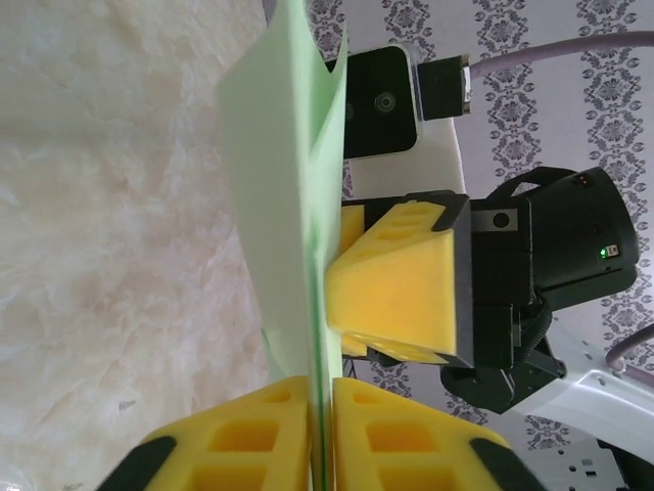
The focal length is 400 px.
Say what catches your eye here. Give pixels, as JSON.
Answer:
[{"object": "folded paper", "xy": [277, 205]}]

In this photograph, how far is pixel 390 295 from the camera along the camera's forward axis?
0.296ft

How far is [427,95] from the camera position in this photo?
0.503ft

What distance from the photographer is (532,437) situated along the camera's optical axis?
63.7 centimetres

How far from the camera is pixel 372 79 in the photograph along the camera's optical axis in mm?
151

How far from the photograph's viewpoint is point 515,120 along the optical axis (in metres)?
0.612

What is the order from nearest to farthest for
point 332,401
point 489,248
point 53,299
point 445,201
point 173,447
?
point 173,447 → point 332,401 → point 445,201 → point 489,248 → point 53,299

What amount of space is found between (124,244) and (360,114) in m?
0.206

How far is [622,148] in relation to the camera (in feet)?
1.890

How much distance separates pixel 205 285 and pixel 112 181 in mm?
126

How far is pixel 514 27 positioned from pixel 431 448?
68.9cm

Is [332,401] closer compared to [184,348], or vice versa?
[332,401]

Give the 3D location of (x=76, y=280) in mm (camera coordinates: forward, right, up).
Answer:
(243, -149, -19)

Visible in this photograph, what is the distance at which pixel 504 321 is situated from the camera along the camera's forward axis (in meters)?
0.140

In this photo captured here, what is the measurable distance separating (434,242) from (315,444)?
4.9 cm

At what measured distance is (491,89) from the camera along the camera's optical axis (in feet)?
2.014

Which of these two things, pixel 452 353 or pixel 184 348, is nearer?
pixel 452 353

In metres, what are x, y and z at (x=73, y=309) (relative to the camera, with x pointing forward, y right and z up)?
(0.238, -0.148, -0.036)
